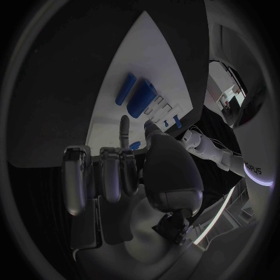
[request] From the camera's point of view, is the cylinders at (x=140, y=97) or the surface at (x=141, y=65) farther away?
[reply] the cylinders at (x=140, y=97)
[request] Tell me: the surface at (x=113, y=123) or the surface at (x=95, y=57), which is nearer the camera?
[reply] the surface at (x=95, y=57)
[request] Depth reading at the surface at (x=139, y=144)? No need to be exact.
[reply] 399 mm
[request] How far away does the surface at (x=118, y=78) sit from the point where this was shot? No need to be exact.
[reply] 109 mm
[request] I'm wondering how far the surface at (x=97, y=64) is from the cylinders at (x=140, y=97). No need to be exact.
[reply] 80 mm
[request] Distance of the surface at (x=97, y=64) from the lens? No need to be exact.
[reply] 81 mm
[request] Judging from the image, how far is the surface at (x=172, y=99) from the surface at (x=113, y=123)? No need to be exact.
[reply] 178 mm
